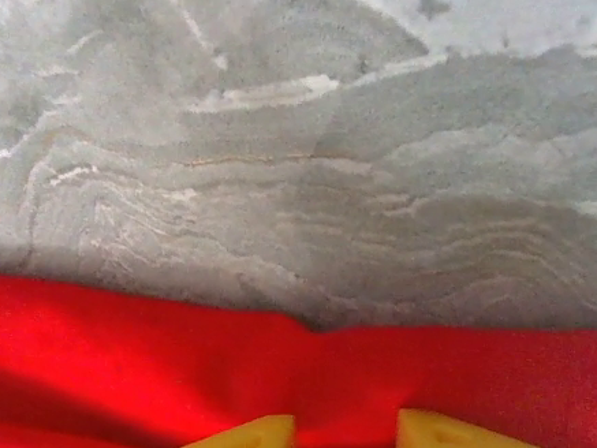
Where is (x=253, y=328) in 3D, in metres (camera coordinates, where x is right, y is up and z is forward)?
(-0.008, -0.019, 0.098)

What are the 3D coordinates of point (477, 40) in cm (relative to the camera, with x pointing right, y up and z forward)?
(2.4, 2.5, 7.0)

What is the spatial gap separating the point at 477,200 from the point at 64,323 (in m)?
0.079

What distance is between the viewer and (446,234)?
84 mm

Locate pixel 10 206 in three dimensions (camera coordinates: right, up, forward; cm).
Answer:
(-5.7, 0.3, 11.0)

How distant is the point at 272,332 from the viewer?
9.7 cm

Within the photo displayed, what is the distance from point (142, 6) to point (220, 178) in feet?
0.094

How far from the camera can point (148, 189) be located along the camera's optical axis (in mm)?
98

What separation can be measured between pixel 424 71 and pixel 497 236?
2.8 cm

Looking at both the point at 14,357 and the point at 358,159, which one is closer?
the point at 358,159

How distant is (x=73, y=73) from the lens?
0.300 ft

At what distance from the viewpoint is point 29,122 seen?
9.9cm

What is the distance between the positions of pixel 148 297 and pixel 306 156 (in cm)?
4.7

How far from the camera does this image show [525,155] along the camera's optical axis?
2.95 inches

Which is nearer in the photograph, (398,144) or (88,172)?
(398,144)

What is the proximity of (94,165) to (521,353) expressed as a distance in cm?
8.0

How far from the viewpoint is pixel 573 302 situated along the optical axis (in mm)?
83

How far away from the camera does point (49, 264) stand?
0.114 metres

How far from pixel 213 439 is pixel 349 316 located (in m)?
0.032

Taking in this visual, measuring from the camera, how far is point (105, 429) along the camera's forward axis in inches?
4.26

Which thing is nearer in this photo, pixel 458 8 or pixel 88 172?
pixel 458 8
